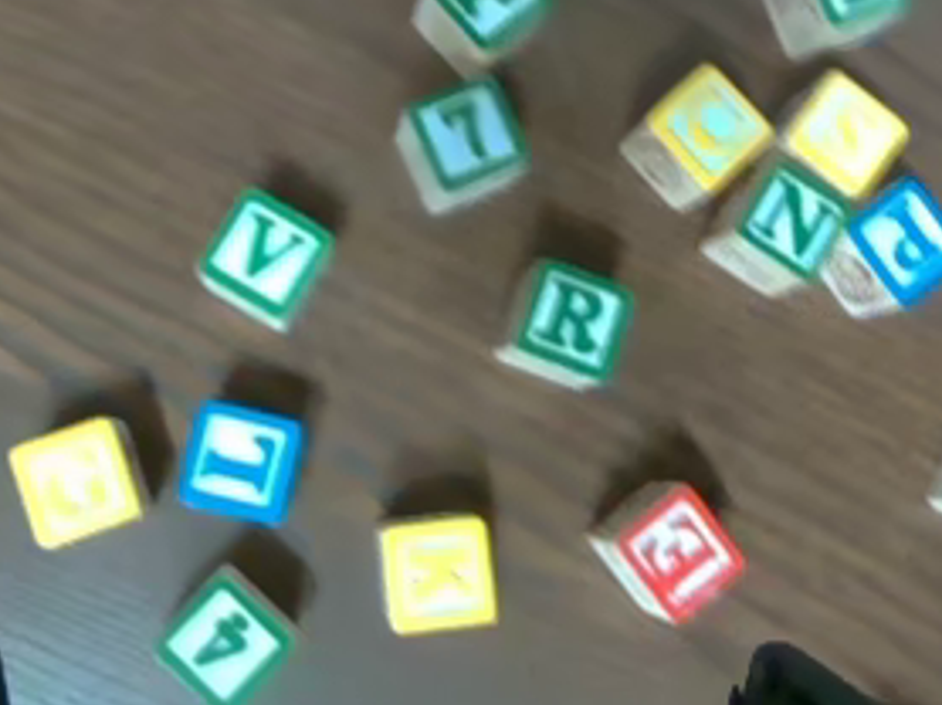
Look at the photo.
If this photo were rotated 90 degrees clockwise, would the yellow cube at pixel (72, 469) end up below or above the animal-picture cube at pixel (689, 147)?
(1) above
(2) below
(1) above
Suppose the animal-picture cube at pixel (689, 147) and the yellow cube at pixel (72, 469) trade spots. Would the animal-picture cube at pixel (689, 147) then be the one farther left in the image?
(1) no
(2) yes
(2) yes
